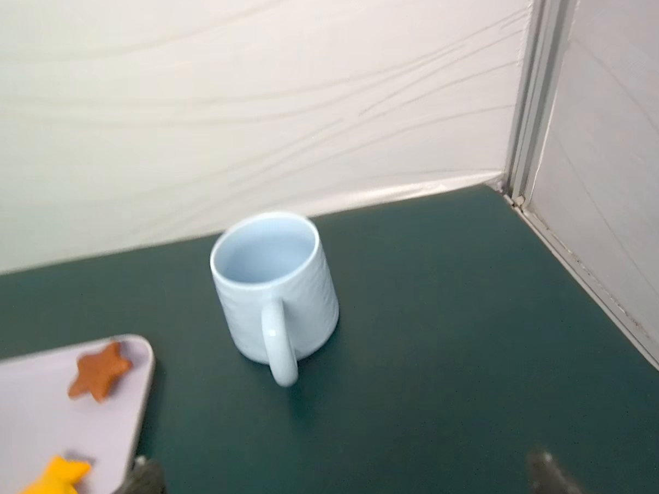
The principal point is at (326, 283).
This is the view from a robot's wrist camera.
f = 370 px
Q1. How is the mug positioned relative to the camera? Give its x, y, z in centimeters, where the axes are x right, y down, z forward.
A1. -7.2, -1.0, 34.8

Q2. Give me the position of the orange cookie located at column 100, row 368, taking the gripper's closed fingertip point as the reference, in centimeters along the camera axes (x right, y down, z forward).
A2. -21.5, 2.6, 22.6

